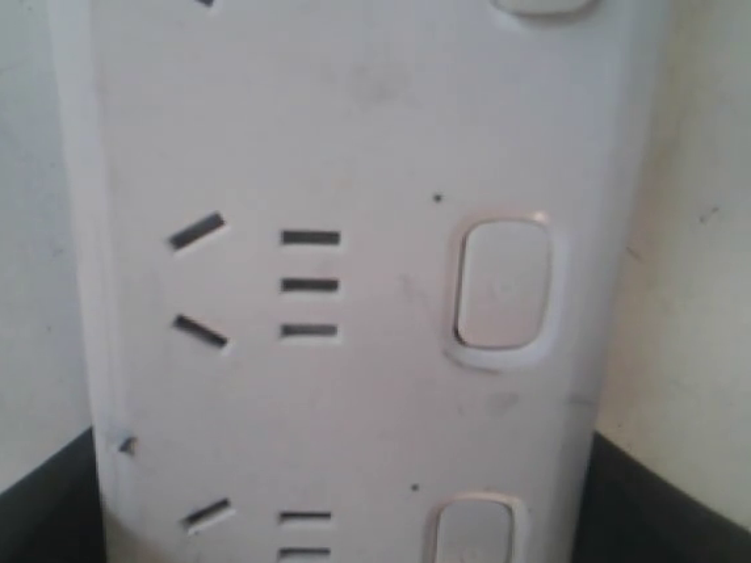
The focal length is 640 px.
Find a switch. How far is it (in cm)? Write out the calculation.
Location: (504, 289)
Edge pixels: (498, 349), (509, 219)
Apparent size = sqrt((509 - 498)^2 + (349 - 219)^2) = 130 px
Actual size: about 1.6 cm
Distance from the camera = focal length * actual size / apparent size = 640 * 1.6 / 130 = 7.9 cm
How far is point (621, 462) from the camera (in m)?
0.10
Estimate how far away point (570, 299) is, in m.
0.08
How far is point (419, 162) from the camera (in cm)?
7.1
